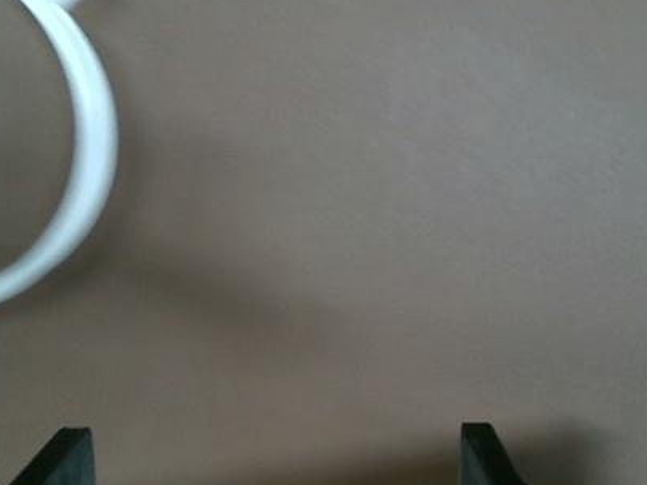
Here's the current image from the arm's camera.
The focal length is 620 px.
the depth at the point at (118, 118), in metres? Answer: 0.275 metres
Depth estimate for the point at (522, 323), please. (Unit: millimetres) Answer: 315 millimetres
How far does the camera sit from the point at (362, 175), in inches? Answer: 11.5 inches
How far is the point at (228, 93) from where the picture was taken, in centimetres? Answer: 27.7 centimetres
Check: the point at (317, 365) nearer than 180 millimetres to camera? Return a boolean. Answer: False
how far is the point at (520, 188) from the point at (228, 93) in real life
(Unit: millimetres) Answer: 146 millimetres
